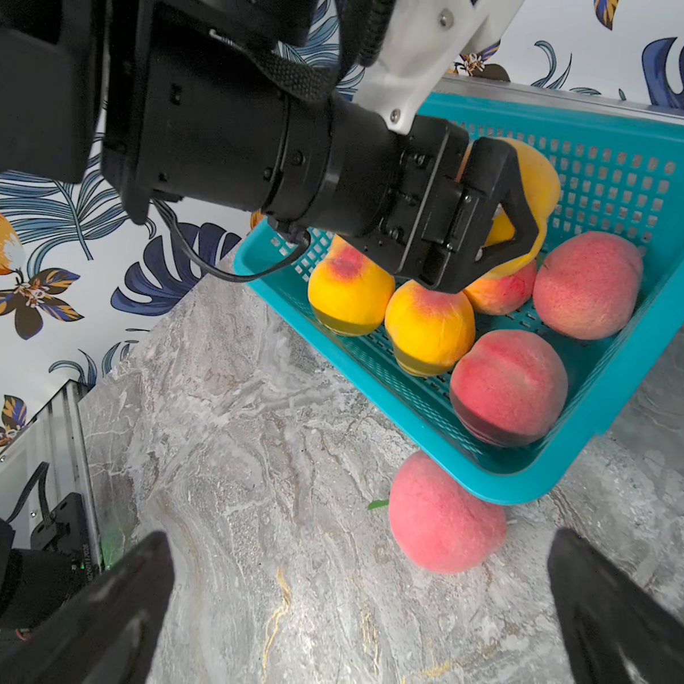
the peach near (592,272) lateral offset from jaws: 16 centimeters right
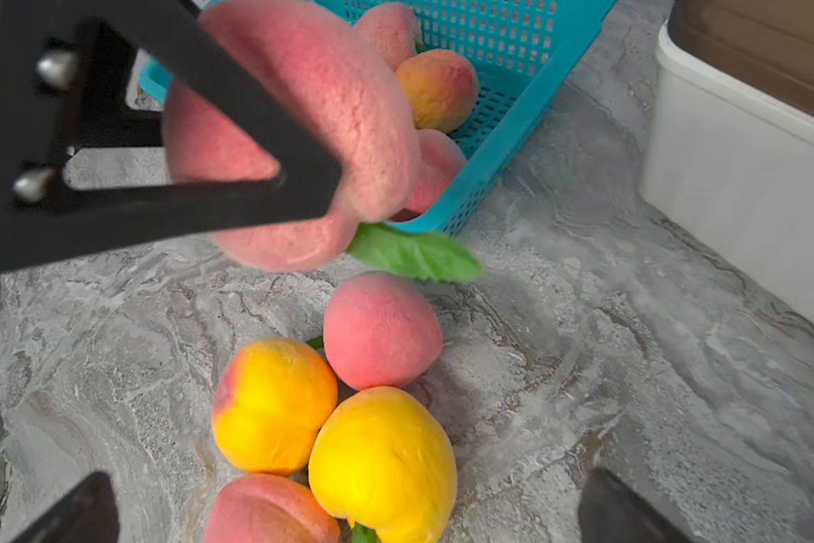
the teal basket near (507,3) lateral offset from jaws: 13 centimeters right
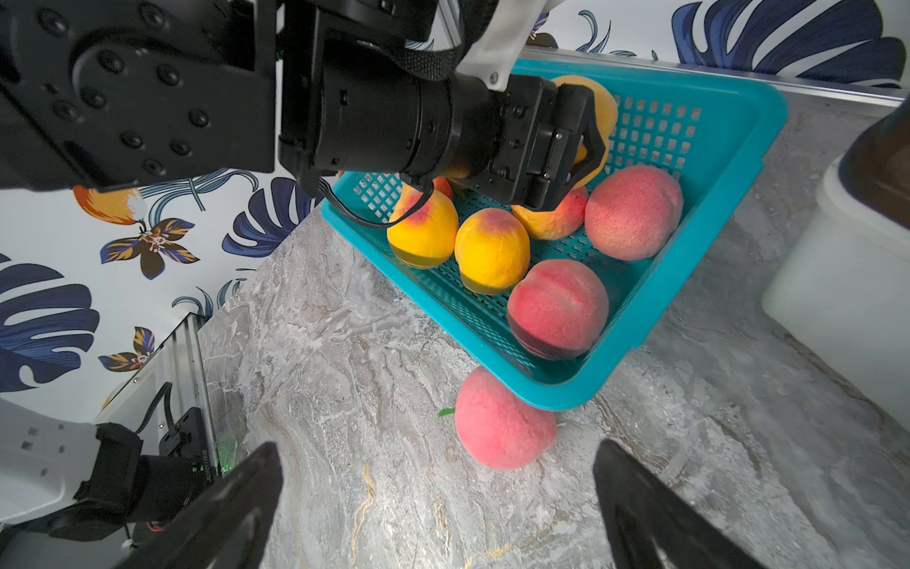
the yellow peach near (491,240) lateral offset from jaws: 4 centimeters right
